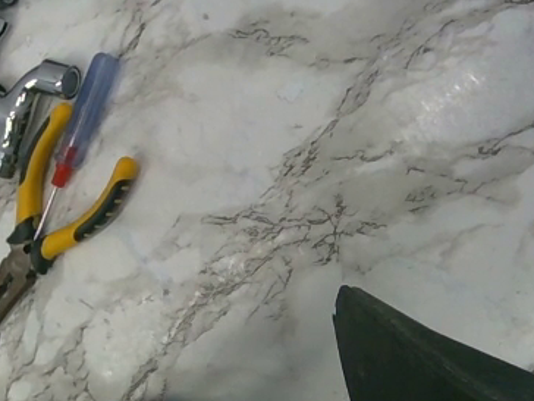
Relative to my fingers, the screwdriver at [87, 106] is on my left.
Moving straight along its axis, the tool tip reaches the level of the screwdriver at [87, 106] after 7.6 inches.
